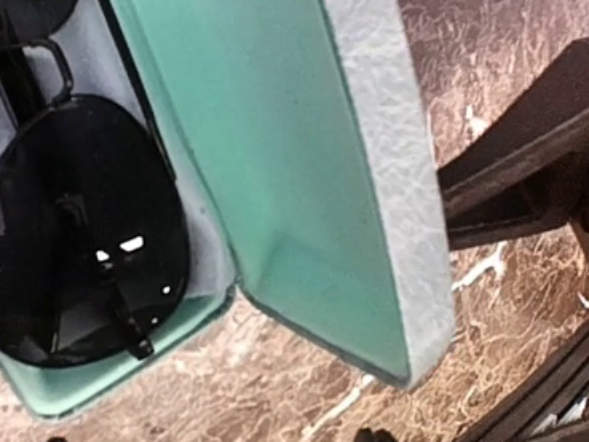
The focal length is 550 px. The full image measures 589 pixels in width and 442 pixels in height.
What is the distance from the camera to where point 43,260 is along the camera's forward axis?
11.0 cm

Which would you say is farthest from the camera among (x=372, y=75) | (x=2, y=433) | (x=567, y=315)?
(x=567, y=315)

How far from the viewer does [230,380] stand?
17.9cm

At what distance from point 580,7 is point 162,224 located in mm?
320

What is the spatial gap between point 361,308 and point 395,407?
0.151 m

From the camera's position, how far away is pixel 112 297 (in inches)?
4.78

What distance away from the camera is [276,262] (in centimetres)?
13.6

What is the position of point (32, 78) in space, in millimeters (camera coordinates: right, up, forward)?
(-60, 32, 112)

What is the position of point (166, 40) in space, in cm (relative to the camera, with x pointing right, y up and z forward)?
(-2.9, 4.2, 11.9)

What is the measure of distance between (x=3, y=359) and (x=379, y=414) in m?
0.168

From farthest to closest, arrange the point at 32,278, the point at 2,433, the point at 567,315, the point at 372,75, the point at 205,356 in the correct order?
1. the point at 567,315
2. the point at 205,356
3. the point at 2,433
4. the point at 32,278
5. the point at 372,75

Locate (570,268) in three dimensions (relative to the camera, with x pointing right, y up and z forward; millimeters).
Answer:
(189, -35, 343)

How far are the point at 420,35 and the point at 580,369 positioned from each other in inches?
12.69

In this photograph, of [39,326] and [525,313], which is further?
[525,313]

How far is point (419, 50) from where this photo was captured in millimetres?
211

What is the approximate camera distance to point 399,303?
9.5 centimetres

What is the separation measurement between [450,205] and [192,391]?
0.100 m

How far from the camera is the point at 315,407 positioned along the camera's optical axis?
0.679ft

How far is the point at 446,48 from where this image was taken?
0.729 feet

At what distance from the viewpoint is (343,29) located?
0.075 metres

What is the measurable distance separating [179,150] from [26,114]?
0.039 m

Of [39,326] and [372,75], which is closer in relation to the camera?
[372,75]

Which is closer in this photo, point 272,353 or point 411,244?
point 411,244
